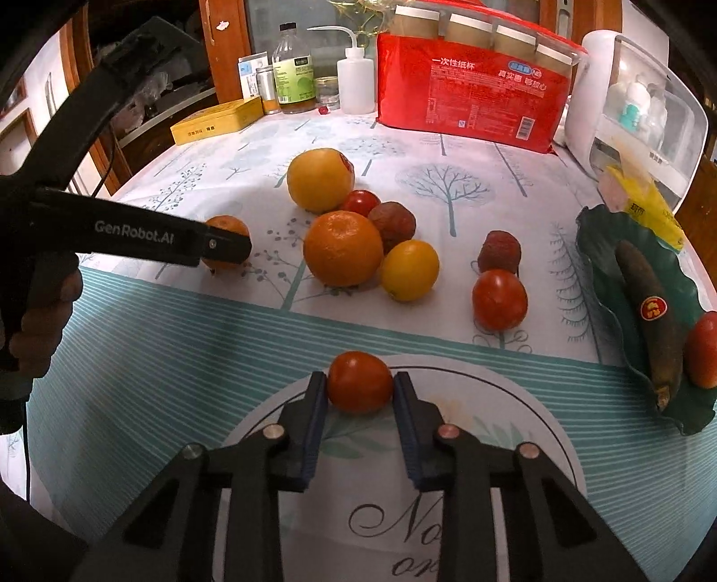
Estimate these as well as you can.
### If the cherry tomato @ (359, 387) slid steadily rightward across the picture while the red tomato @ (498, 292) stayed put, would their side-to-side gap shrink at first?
yes

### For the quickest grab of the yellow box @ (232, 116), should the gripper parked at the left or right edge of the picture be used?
left

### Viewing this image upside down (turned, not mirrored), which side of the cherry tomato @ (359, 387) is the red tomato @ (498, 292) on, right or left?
left

